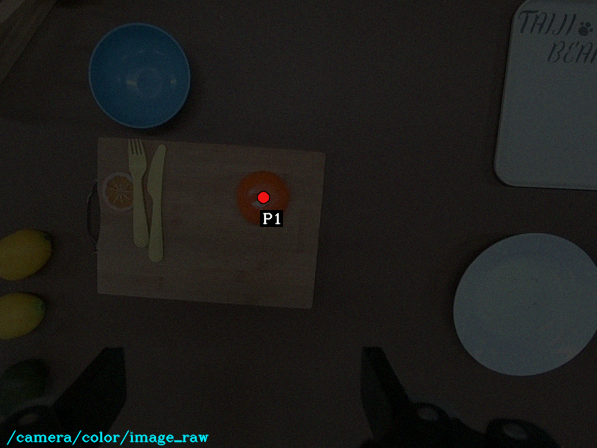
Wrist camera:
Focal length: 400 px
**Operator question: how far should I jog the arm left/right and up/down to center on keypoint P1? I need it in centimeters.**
0.2cm to the right, 3.9cm up

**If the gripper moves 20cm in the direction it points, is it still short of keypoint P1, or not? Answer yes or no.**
Yes

